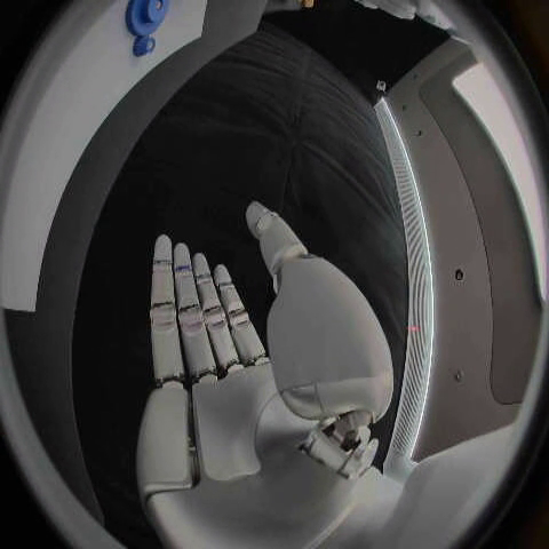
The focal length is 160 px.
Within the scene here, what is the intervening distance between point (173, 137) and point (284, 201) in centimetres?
60.2

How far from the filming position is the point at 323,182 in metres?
0.81

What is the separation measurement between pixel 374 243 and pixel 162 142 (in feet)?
4.31

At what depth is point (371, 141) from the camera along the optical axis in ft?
4.13

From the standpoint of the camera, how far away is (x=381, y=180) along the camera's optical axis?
1.14 m

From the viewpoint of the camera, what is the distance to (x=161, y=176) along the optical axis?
50.2 centimetres

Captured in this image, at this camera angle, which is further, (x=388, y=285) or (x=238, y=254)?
(x=388, y=285)

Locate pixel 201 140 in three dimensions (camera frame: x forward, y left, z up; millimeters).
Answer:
(587, 323, 516)

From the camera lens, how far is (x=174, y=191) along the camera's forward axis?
516 millimetres

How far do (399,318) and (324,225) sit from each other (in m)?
0.87

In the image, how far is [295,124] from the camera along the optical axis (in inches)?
32.30

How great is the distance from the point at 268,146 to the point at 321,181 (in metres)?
0.34

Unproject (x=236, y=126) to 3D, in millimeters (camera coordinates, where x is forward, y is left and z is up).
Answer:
(662, 177, 631)

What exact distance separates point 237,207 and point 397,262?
4.085 feet

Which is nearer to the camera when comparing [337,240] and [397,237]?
[337,240]

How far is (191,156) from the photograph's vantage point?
561mm

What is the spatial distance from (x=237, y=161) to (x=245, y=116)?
12.19 inches

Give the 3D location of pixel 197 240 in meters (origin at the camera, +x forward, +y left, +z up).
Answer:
(0.529, 0.268, 0.102)

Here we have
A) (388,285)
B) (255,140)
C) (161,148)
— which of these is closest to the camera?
(161,148)

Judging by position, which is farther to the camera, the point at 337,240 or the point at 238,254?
the point at 337,240

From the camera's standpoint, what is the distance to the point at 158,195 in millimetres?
489

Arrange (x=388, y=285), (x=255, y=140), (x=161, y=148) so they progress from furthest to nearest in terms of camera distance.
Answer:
(x=388, y=285) → (x=255, y=140) → (x=161, y=148)

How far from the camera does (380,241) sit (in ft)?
3.07
